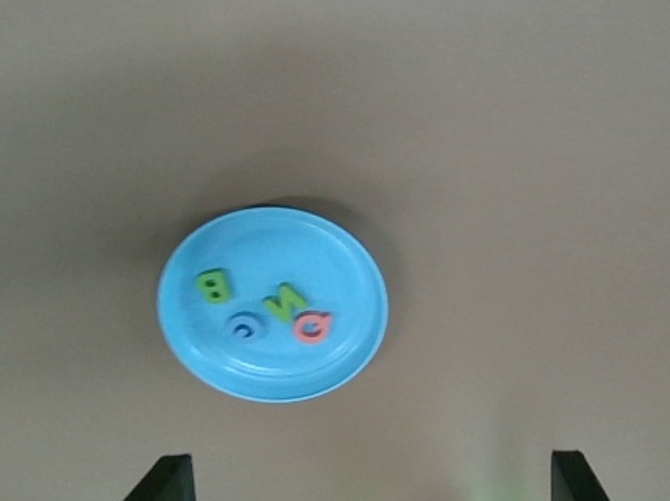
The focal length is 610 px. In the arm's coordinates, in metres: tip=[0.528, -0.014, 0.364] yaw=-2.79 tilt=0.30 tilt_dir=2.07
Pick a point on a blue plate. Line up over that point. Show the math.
Blue plate: at (272, 295)
Where the gripper would land: (374, 137)
Offset right in the image ≈ -0.098 m
Offset up in the image ≈ -0.141 m
Image right, in the arm's axes = (cos(yaw), sin(yaw)) = (cos(-2.79), sin(-2.79)) = (-0.939, -0.344)
Image up, in the arm's axes = (-sin(yaw), cos(yaw)) = (0.344, -0.939)
Move = offset right * image right + offset up * image up = -0.098 * (-0.939, -0.344) + (-0.141) * (0.344, -0.939) = (0.044, 0.166) m
Goal = tip + move = (0.528, -0.014) + (0.044, 0.166) = (0.572, 0.152) m
Length of the move = sqrt(0.044^2 + 0.166^2) = 0.172 m
Already lined up (within 0.02 m)? 0.172 >= 0.02, so no
